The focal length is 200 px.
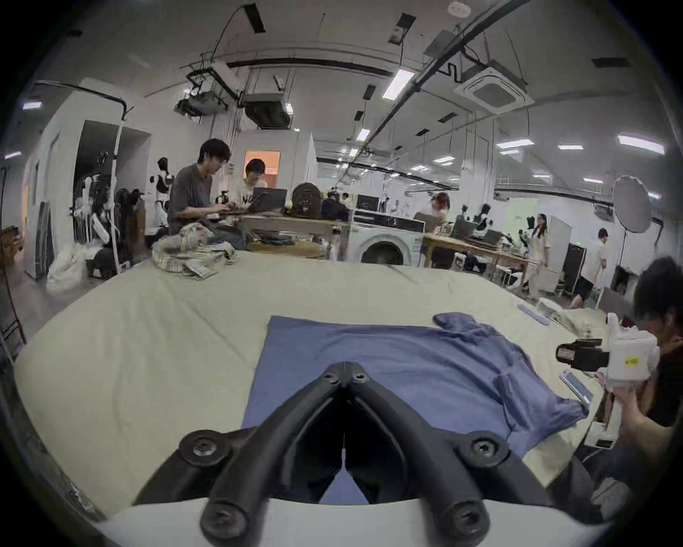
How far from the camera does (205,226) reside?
4.331ft

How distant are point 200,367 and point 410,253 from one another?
1529 mm

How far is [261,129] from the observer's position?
16.007ft

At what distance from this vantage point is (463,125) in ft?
14.938

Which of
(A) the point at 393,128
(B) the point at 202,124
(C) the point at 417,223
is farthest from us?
(A) the point at 393,128

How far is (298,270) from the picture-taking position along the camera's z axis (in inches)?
32.70

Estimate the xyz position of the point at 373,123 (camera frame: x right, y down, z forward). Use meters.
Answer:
(1.315, -6.286, 6.867)

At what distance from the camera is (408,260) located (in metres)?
1.567

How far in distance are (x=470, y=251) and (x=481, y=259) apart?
298.5 centimetres

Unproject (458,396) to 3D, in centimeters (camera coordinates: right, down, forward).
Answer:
(21.0, 22.0, 28.4)

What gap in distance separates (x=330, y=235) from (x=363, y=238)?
287 mm

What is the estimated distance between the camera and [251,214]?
1347 millimetres

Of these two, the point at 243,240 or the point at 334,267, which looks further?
the point at 243,240

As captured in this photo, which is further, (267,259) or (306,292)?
(267,259)

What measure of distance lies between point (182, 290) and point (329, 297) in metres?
0.463

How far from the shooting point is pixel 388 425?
6.6 cm

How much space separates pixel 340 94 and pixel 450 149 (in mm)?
4649

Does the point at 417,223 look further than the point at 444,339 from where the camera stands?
Yes

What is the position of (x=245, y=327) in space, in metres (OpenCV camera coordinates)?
(-0.214, 0.118, 0.410)

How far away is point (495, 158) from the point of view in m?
4.924

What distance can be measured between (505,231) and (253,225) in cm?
537.2

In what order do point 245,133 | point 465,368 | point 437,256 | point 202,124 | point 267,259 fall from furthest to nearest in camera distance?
1. point 245,133
2. point 202,124
3. point 437,256
4. point 267,259
5. point 465,368

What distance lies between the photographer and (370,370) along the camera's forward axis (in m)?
0.340
